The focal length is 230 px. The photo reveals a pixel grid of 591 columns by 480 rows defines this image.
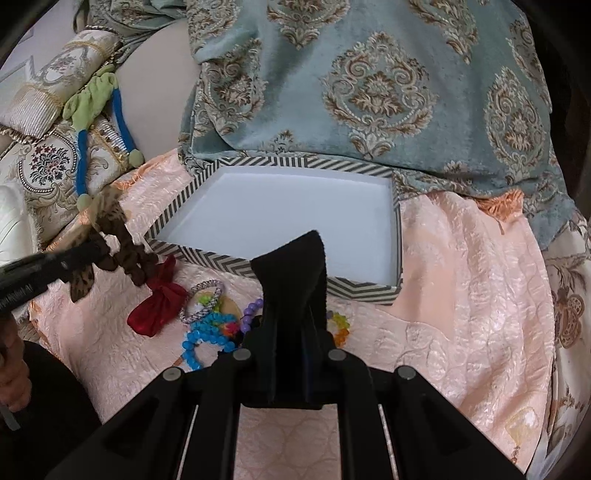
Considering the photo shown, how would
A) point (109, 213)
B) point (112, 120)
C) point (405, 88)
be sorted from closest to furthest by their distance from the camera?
point (109, 213) < point (405, 88) < point (112, 120)

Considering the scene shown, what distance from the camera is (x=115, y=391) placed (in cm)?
15.6

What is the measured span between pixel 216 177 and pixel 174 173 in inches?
7.00

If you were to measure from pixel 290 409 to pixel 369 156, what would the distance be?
39.1cm

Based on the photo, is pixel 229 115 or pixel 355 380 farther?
pixel 229 115

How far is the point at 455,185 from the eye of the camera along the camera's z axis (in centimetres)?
28.0

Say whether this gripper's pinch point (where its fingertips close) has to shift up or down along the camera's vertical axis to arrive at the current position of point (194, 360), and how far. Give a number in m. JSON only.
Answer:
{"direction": "down", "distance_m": 0.065}

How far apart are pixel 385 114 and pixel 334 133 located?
103 mm

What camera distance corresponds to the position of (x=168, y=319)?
0.215 metres

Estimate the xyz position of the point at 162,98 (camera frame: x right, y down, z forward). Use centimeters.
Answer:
(-39.0, -48.6, 51.5)

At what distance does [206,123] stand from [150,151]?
0.424m

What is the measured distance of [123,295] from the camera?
0.248 m

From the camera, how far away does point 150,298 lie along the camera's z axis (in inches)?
8.85

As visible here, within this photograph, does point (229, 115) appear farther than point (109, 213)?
Yes

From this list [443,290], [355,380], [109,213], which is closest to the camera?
[355,380]

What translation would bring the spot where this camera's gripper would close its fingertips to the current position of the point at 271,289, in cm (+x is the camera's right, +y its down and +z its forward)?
(-0.8, -1.7, -1.3)

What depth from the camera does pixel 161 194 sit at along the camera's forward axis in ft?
1.420

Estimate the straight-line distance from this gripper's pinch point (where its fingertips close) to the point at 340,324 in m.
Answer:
0.093

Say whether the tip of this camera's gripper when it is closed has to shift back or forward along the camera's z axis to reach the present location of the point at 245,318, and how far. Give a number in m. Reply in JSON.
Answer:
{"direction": "forward", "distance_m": 0.075}

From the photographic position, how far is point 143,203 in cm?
42.3

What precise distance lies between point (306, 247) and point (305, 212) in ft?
0.665

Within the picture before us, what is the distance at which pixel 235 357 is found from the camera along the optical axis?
0.236ft

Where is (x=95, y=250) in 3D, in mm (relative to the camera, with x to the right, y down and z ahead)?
(-169, -1, 149)

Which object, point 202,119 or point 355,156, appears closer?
point 355,156

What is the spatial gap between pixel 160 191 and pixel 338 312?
0.452 meters

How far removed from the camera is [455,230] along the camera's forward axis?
10.29 inches

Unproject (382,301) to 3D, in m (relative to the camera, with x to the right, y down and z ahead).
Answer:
(0.096, 0.049, 0.205)
